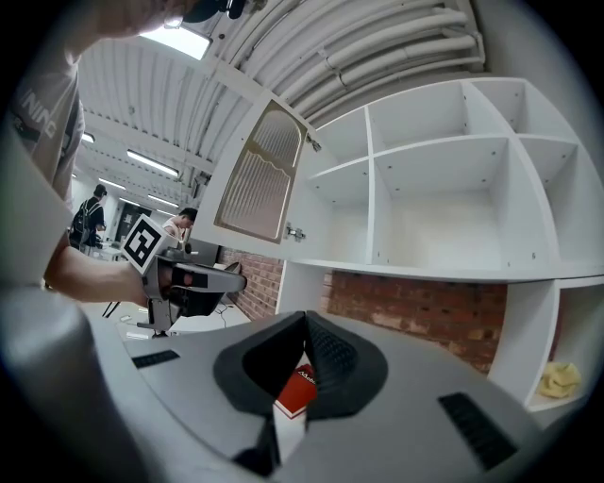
I'm trying to tell which is farther from the camera, the door @ (260, 174) or the spot at (363, 193).
Answer:
The spot at (363, 193).
Estimate how far the spot at (275, 273) lies from the door @ (260, 174) in the physical scene. [cm]
Answer:
75.5 cm.
Quick one: depth of the spot at (269, 311)? [cm]
Answer:
95.7 cm.
Work out how far the spot at (275, 273) is from the camera's viewpoint. [cm]
Answer:
101.9 cm.
what depth is the spot at (243, 269) at
[cm]
Answer:
140.9 cm.
Is the separation between the spot at (402, 226) and the camera under 69 cm?
Answer:
Yes.
how much behind the spot at (219, 209) is the spot at (431, 296)
[cm]
Answer:
5.3 cm.
